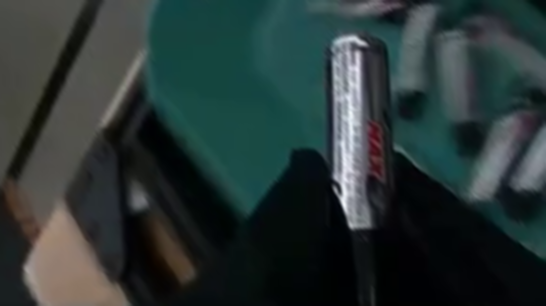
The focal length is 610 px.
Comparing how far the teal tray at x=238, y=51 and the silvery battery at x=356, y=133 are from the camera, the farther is the teal tray.
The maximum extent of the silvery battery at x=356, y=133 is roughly 0.030 m.
